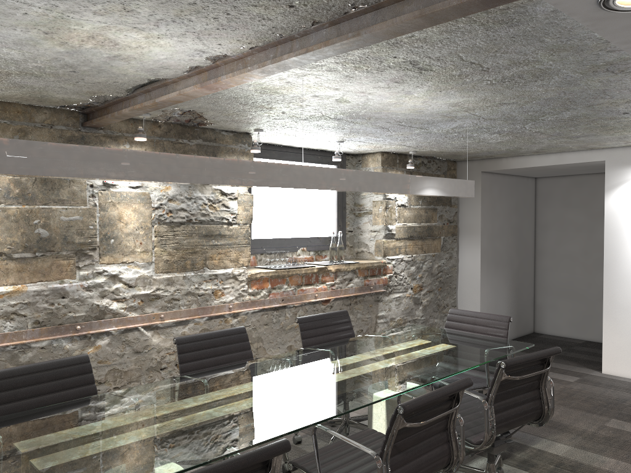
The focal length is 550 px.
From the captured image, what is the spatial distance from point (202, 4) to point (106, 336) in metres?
2.47

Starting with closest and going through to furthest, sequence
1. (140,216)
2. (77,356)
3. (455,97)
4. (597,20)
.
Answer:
(597,20) < (77,356) < (455,97) < (140,216)

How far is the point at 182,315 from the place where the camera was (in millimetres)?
3833

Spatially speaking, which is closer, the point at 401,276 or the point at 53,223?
the point at 53,223

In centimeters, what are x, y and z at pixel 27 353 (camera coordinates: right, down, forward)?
(-167, 68, 318)

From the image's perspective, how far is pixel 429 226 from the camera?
233 inches

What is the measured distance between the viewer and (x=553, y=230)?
6906mm

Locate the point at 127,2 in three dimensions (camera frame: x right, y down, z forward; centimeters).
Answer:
(-58, -72, 168)

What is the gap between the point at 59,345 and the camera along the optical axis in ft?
10.8

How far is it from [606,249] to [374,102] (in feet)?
10.8

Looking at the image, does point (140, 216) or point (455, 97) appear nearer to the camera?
point (455, 97)

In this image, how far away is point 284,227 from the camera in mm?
5027

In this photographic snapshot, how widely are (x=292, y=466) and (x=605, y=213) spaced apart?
4236mm

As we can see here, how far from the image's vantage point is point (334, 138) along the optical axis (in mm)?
4503

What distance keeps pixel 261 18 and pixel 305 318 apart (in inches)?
87.3

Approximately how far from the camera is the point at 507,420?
265 centimetres

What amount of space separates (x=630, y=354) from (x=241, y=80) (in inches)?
181

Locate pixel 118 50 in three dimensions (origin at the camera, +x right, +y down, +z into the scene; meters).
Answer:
(-0.78, -0.73, 2.15)

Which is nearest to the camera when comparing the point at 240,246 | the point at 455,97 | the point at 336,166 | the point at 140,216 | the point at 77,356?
the point at 77,356

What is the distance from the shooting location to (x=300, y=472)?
3.21m

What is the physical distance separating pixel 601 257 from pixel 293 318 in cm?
409

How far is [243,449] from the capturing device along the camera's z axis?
6.06ft

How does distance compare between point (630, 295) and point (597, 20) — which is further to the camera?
point (630, 295)
